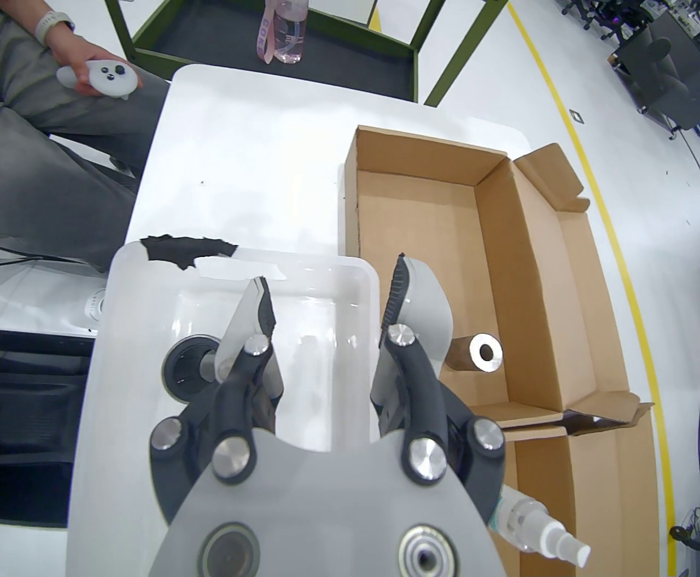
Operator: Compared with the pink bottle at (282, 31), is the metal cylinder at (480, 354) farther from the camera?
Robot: no
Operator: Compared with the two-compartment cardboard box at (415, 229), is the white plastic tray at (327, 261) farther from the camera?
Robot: no
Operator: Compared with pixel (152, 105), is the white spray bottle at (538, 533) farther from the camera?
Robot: no
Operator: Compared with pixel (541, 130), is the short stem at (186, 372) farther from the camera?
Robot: no
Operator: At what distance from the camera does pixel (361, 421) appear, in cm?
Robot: 20.2 cm from the camera.
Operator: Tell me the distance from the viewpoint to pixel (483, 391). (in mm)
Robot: About 307 mm.
